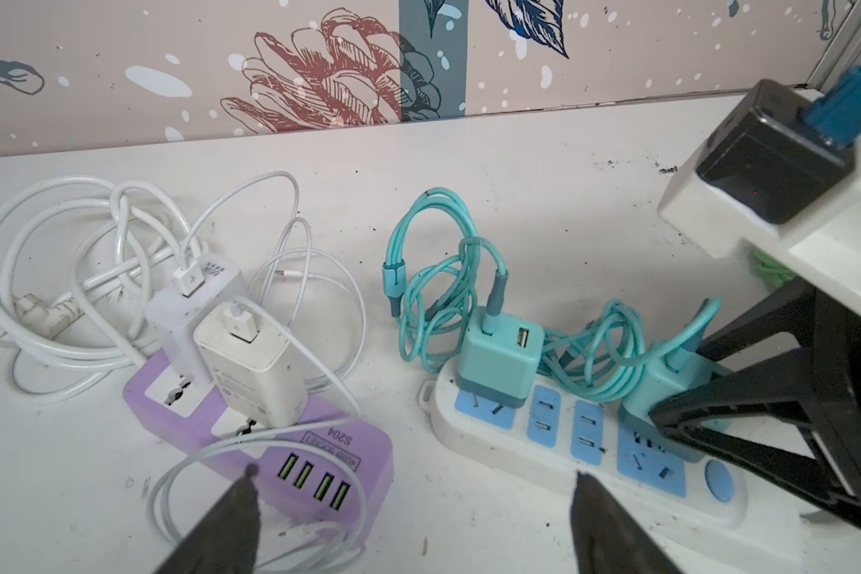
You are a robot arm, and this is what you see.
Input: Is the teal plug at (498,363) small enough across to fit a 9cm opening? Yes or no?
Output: Yes
